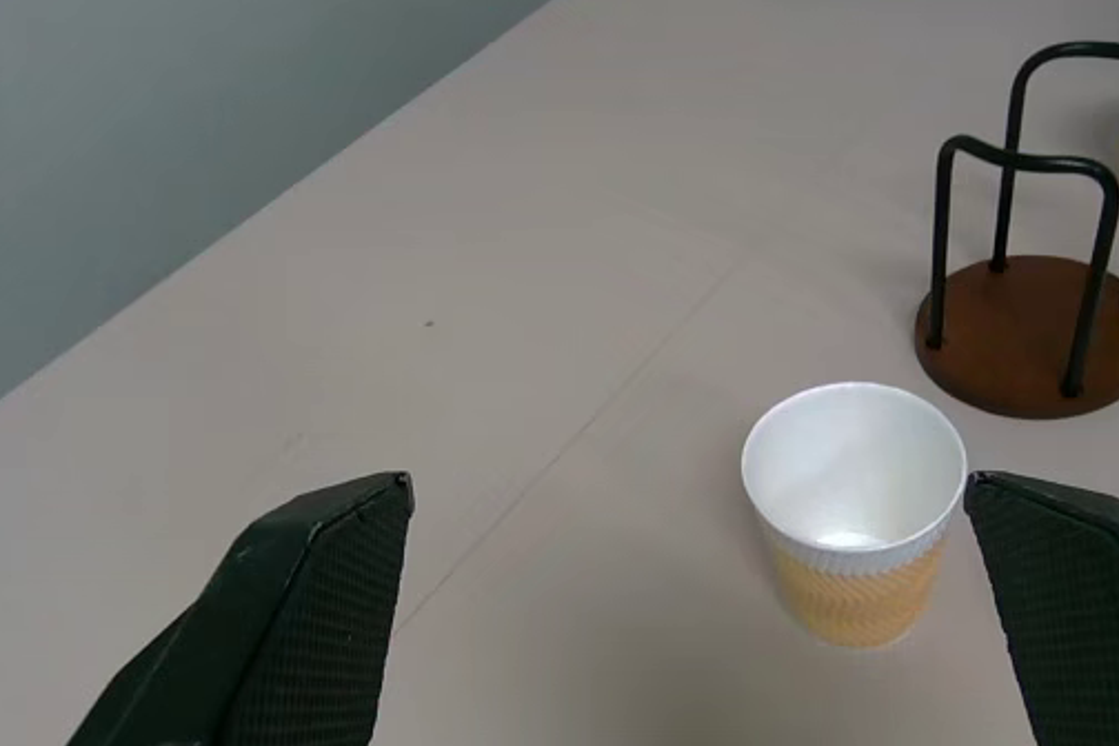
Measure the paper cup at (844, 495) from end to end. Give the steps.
Real size ≈ 9.1 cm
Edge pixels: (805, 622), (879, 385)
Size in pixels = √((879 − 805)² + (622 − 385)²) = 248 px
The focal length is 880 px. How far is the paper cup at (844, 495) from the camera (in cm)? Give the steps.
Depth = focal length × real size / size in pixels = 880 × 9.1 / 248 = 32.3 cm
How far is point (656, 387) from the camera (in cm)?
45.3
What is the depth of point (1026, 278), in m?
0.431
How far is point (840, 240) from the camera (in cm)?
49.2
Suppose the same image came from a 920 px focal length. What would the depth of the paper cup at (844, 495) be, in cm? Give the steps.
Depth = focal length × real size / size in pixels = 920 × 9.1 / 248 = 33.8 cm
